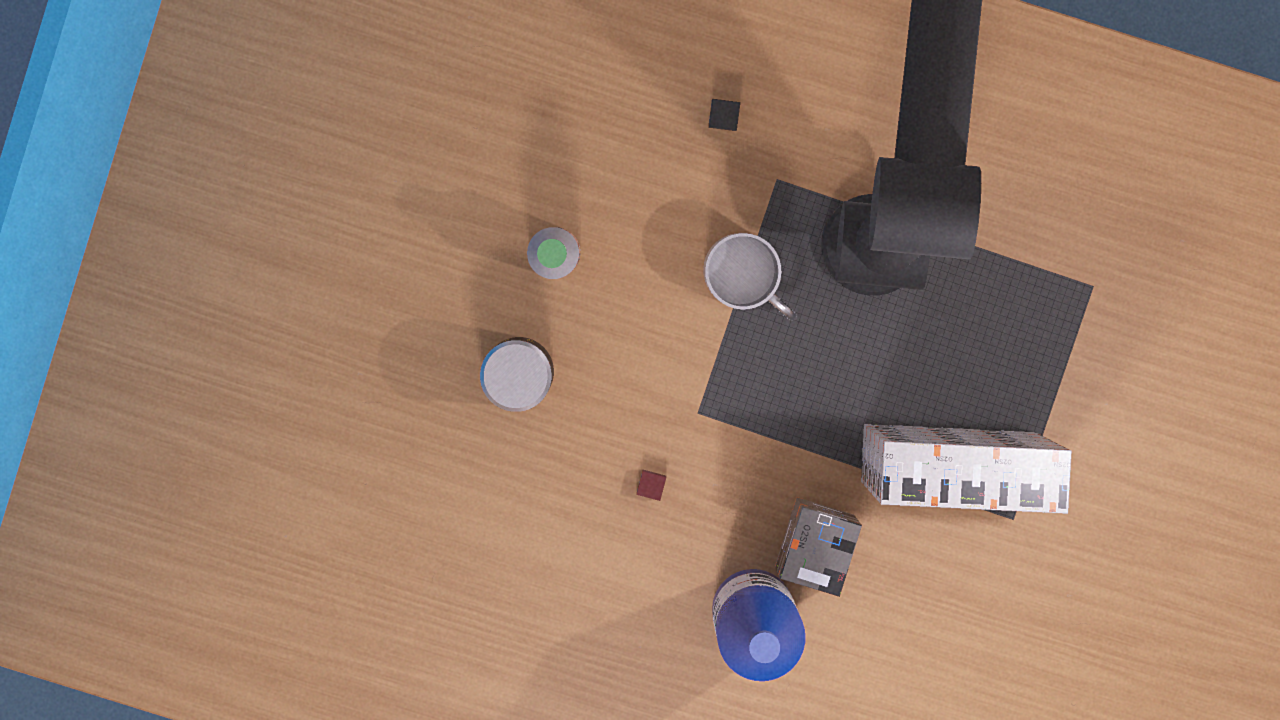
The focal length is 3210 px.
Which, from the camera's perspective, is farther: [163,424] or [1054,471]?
[163,424]

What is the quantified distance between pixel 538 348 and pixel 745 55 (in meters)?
0.391

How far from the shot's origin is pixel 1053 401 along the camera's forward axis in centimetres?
343.2

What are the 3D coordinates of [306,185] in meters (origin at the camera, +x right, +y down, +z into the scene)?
(-0.355, -0.186, 3.421)

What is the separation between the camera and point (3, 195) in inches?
115.52

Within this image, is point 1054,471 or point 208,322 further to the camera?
point 208,322

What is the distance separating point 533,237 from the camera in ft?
10.888

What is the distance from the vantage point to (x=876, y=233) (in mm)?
2802

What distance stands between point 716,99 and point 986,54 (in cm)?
29.4

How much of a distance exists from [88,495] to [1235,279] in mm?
1247

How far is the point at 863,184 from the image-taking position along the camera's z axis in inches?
134.74

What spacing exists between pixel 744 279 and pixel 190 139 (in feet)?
1.996

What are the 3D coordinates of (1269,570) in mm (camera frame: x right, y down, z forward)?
(674, 225, 3441)

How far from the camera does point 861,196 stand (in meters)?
3.391

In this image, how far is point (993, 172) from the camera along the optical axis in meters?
3.422

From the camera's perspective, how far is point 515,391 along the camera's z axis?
3.321 metres

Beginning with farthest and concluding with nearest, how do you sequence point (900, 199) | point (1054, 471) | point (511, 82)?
point (511, 82)
point (1054, 471)
point (900, 199)
